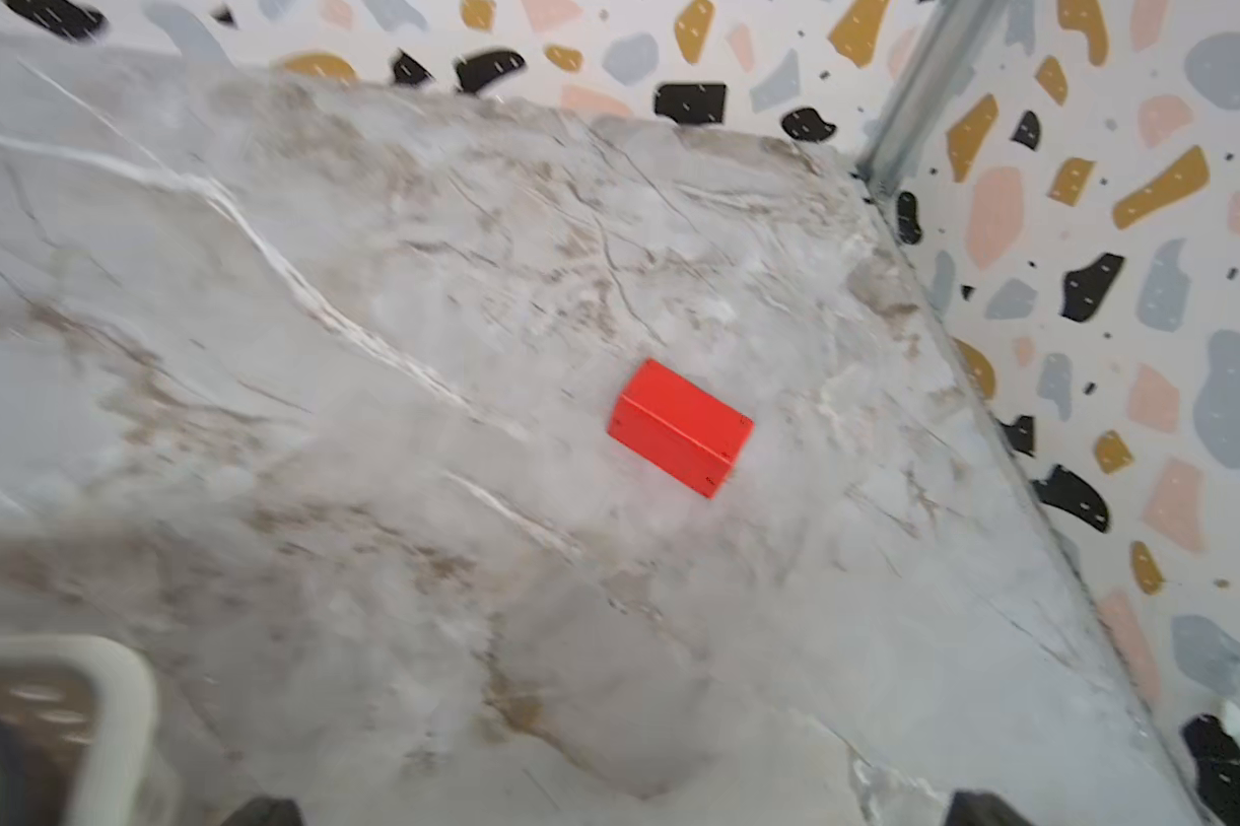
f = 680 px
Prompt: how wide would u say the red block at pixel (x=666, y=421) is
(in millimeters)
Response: 37mm

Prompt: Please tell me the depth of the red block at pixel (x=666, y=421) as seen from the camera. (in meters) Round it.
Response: 0.30m

